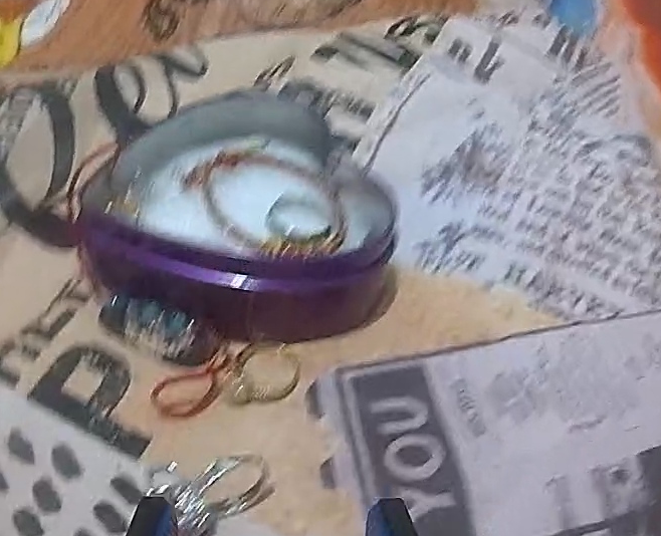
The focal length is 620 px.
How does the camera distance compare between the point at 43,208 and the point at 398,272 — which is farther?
the point at 43,208

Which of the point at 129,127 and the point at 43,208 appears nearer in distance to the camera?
the point at 43,208

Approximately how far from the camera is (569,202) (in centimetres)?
24.2

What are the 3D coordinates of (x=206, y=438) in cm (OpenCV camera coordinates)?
(-3.4, 4.7, 16.5)

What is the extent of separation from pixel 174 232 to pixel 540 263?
131 millimetres

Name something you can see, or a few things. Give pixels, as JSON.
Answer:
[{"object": "red-and-gold bracelet", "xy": [255, 194]}]

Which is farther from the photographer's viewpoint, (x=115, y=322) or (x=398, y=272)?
(x=398, y=272)

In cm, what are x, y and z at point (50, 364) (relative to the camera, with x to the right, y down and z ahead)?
(-8.4, 2.8, 17.2)

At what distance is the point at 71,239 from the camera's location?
0.227m

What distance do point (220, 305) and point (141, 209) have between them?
45 millimetres

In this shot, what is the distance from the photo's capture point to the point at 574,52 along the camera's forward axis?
0.367 meters

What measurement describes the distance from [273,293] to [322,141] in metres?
0.076

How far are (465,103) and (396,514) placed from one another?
0.703 feet

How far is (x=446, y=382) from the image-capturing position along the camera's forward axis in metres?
0.185

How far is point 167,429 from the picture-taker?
0.165 metres

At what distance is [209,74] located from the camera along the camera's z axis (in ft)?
1.062

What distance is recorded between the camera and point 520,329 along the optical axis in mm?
201

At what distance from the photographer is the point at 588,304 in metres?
0.211
